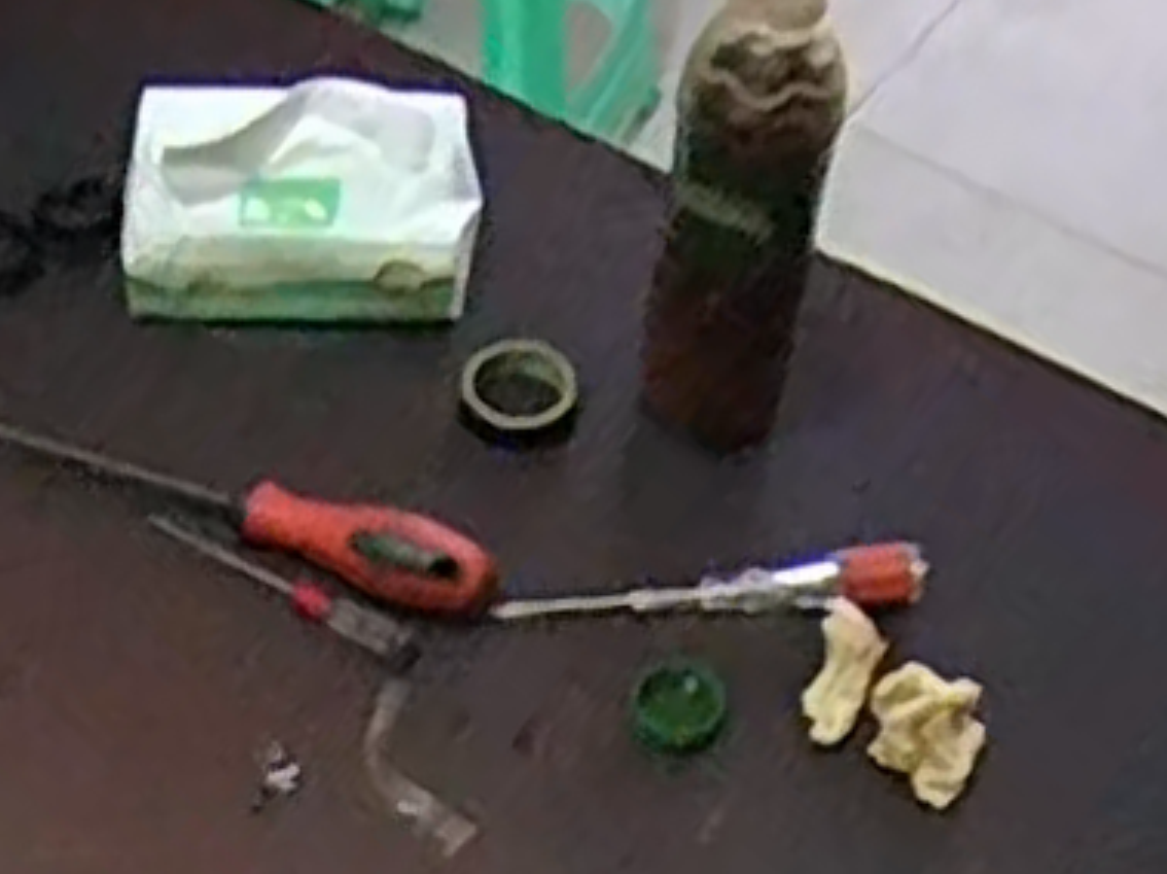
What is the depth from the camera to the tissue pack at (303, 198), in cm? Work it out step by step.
Edge pixels: (122, 198), (484, 198)
Physical size across the view ≈ 15.4 cm
Size in the image = 484 - 122 = 362 px
Focal length ≈ 1950 px
Depth = focal length * physical size / size in the image = 1950 * 15.4 / 362 = 83.0 cm
